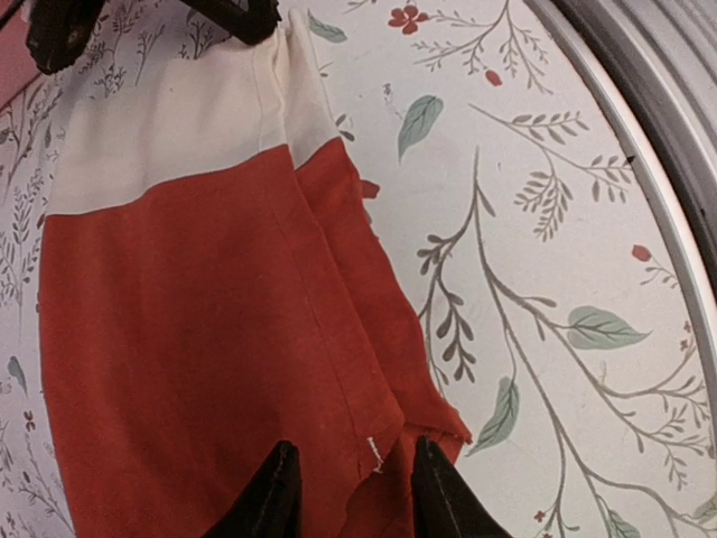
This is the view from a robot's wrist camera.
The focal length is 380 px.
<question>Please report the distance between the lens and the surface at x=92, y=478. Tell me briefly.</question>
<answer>The surface at x=92, y=478 is at a depth of 12.0 centimetres.</answer>
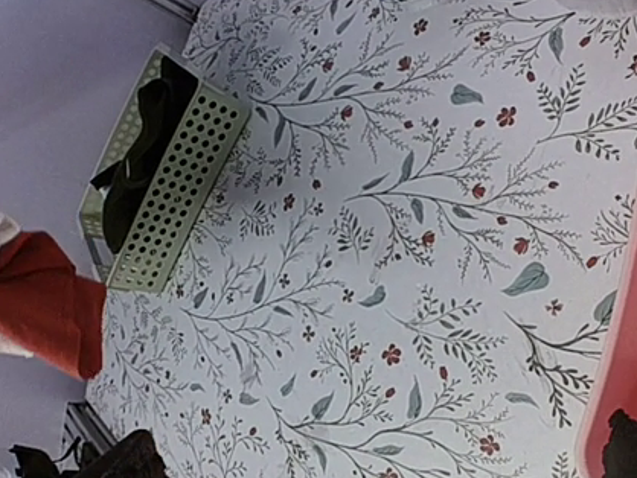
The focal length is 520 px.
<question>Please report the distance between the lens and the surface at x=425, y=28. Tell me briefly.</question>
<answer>The surface at x=425, y=28 is at a depth of 43.9 centimetres.</answer>
